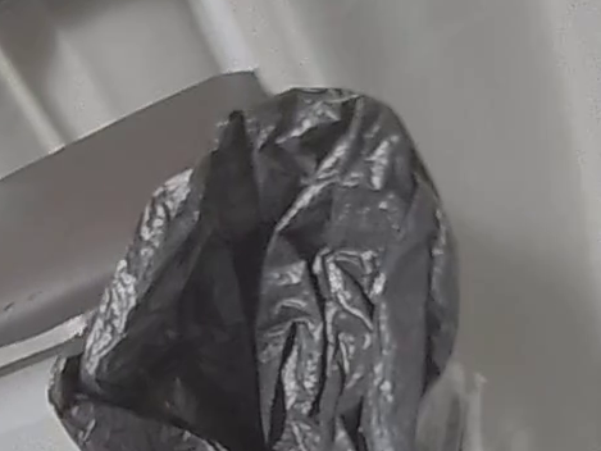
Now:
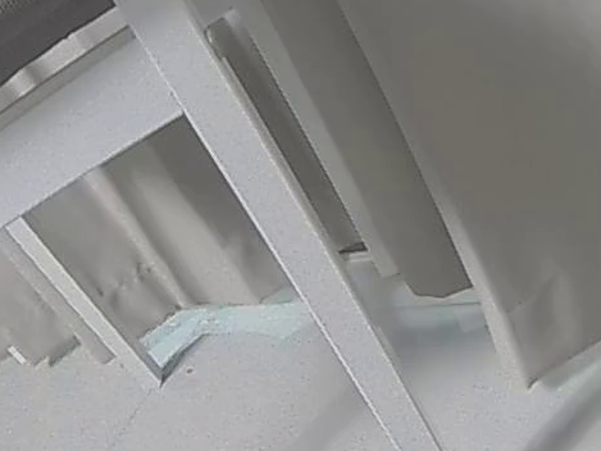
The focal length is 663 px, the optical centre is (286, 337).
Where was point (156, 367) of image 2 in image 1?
hidden
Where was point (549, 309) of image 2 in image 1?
out of view
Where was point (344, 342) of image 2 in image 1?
out of view
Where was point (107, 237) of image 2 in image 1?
hidden
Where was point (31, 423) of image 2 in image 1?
out of view
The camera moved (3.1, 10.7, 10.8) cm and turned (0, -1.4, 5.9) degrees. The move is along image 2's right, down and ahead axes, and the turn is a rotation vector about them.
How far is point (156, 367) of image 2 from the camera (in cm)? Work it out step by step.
In image 1: hidden, so can't triangulate
Estimated depth ≈ 84.7 cm
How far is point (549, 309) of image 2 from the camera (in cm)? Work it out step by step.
In image 1: out of view, so can't triangulate
Estimated depth ≈ 48.0 cm
